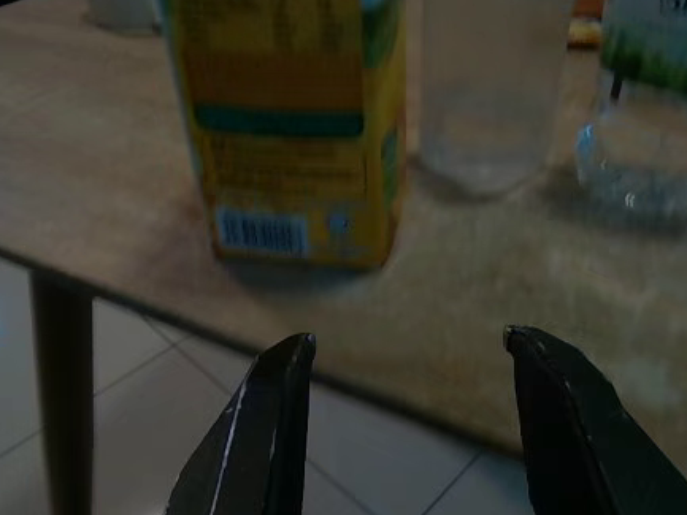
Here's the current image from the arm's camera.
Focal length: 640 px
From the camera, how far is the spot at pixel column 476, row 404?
About 18.9 centimetres from the camera.
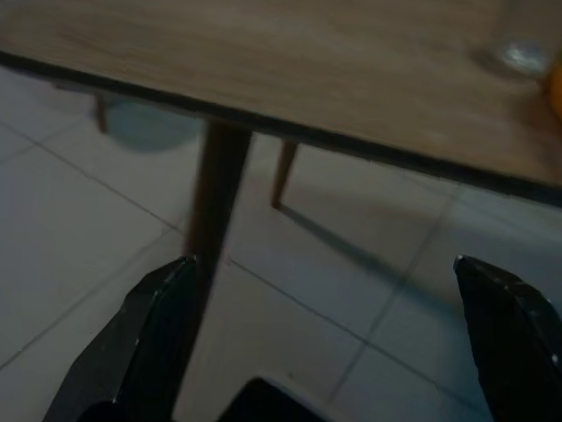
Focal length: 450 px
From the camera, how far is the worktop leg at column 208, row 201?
About 45.4 centimetres from the camera.
